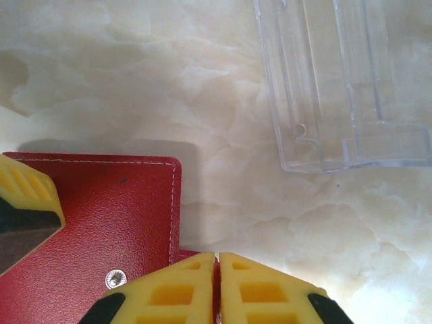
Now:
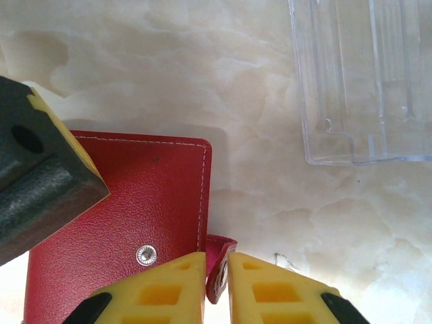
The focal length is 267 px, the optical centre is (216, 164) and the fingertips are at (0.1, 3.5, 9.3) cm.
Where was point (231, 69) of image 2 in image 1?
[198, 77]
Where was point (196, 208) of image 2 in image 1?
[167, 228]
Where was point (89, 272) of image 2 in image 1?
[56, 300]
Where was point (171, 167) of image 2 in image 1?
[140, 188]
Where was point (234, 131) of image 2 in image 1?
[205, 142]
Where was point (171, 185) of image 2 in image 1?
[139, 206]
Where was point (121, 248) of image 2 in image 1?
[90, 274]
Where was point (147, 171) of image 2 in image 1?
[114, 193]
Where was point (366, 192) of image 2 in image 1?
[347, 196]
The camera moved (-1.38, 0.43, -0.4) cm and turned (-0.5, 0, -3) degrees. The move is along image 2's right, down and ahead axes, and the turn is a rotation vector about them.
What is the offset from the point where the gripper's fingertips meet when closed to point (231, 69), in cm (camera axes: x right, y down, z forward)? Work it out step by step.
In image 1: (198, 77)
Lens distortion: small
Corrected for the turn = (198, 77) rotated by (0.5, 0, 3) degrees = (203, 74)
Parallax in x = 203 - 231 = -28 px
Pixels from centre = 203 - 216 = -13 px
Depth = (focal length * move right - pixels from centre * move ahead) / parallax = (267 * (-1.38) - (-13) * (-0.4)) / (-28) = (-368.46 - 5.2) / (-28) = -373.66 / (-28) = 13.3 cm
Right of the camera = (x - centre x) * depth / focal length = (231 - 216) * 13.3 / 267 = 0.7 cm
Down from the camera = (y - centre y) * depth / focal length = (69 - 164) * 13.3 / 267 = -4.7 cm
Offset = (right, down, depth) - fingertips = (0.7, -4.7, 13.3) - (0.1, 3.5, 9.3) = (0.6, -8.2, 4.0) cm
Between the fingers? no
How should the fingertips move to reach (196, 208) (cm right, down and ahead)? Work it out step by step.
In image 1: (167, 228)
Lens distortion: small
Corrected for the turn = (167, 228) rotated by (0.5, 0, 3) degrees = (164, 223)
Parallax in x = 164 - 196 = -32 px
Pixels from centre = 164 - 216 = -52 px
Depth = (focal length * move right - pixels from centre * move ahead) / parallax = (267 * (-1.38) - (-52) * (-0.4)) / (-32) = (-368.46 - 20.8) / (-32) = -389.26 / (-32) = 12.2 cm
Right of the camera = (x - centre x) * depth / focal length = (196 - 216) * 12.2 / 267 = -0.9 cm
Down from the camera = (y - centre y) * depth / focal length = (208 - 164) * 12.2 / 267 = 2.0 cm
Offset = (right, down, depth) - fingertips = (-0.9, 2.0, 12.2) - (0.1, 3.5, 9.3) = (-1.0, -1.5, 2.9) cm
Between the fingers? no
